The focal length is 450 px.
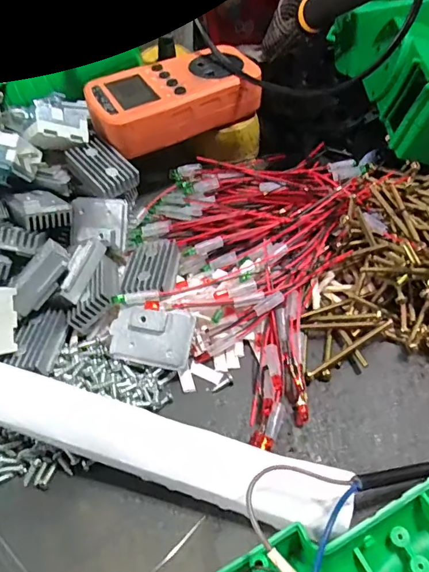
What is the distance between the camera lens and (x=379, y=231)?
0.900ft

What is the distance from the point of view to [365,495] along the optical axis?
0.192 metres

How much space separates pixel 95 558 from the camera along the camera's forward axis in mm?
203

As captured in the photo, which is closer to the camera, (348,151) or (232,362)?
(232,362)

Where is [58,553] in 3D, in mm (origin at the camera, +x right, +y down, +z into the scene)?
(-71, 122, 204)

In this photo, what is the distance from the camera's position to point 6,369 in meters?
0.222

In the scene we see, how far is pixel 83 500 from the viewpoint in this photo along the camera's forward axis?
0.713 ft

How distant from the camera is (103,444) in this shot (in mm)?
206

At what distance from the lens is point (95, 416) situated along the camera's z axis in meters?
0.214

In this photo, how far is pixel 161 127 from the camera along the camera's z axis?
321mm

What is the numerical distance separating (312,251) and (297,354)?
0.069 meters

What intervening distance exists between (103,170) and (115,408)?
164 millimetres

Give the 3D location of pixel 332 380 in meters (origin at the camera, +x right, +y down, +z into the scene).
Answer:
(0.066, 0.053, 0.250)

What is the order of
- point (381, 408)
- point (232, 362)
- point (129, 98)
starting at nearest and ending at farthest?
point (381, 408)
point (232, 362)
point (129, 98)

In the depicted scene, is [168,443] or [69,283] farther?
[69,283]

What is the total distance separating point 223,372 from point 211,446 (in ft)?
0.172

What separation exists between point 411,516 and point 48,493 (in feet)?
0.549

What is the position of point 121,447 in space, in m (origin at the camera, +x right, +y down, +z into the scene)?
(-0.043, 0.074, 0.206)

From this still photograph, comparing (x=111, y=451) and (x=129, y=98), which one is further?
(x=129, y=98)

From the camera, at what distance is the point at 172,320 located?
0.822 feet

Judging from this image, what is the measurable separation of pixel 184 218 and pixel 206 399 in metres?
0.132

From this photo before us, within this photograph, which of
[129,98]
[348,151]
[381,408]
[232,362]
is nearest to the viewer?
[381,408]
